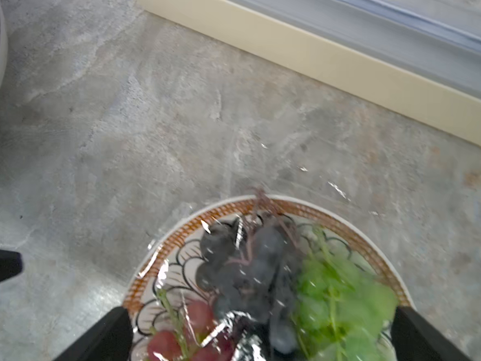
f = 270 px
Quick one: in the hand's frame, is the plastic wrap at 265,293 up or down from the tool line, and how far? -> 53 millimetres down
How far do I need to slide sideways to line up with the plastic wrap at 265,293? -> 2 millimetres left
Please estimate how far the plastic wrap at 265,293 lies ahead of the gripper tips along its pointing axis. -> roughly 55 millimetres
